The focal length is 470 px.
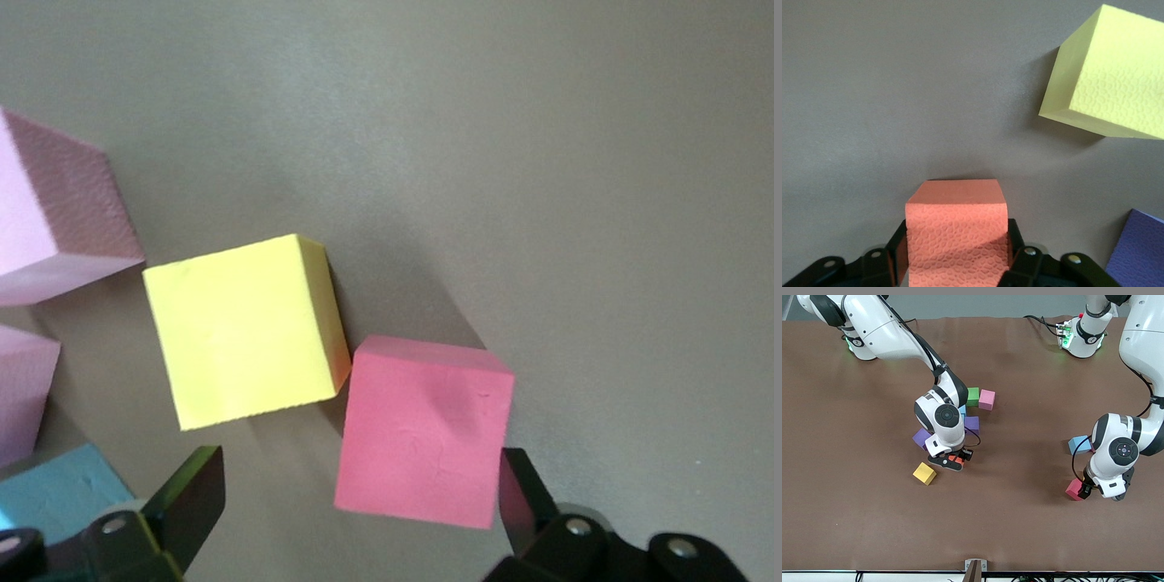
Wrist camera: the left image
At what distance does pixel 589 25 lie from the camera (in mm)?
223

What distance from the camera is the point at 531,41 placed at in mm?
224

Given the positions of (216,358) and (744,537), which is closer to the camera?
(216,358)

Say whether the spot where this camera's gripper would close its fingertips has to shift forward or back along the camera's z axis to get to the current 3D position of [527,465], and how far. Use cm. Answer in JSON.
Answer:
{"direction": "back", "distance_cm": 2.8}

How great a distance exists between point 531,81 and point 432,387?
6.14 inches

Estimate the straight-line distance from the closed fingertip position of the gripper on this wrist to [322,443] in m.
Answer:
0.075

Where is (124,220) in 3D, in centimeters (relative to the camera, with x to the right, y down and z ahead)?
(-13.1, -3.7, 22.9)

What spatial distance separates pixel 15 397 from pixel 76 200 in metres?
0.099

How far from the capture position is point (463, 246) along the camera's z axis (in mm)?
229

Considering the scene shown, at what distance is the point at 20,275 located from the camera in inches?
7.27

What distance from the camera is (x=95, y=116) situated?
233 millimetres

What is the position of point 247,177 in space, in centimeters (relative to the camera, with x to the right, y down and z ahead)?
(-7.1, -5.8, 23.1)

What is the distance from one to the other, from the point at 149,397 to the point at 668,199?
0.275 meters

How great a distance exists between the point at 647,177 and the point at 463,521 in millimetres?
178

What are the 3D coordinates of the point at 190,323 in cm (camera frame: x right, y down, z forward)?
(-7.5, 1.0, 17.4)

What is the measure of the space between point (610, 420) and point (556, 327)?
0.174 ft

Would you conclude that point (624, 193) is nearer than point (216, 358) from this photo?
No

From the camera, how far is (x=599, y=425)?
23.0cm

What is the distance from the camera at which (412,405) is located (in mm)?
172

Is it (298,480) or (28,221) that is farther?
(298,480)

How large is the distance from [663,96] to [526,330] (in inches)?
5.10

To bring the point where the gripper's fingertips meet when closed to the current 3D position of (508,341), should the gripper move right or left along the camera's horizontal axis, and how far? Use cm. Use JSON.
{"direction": "right", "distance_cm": 6.8}

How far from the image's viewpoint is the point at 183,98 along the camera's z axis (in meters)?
0.231

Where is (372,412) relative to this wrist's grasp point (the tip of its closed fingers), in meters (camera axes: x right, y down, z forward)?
(0.003, -0.019, 0.008)

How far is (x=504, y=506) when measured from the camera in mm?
143
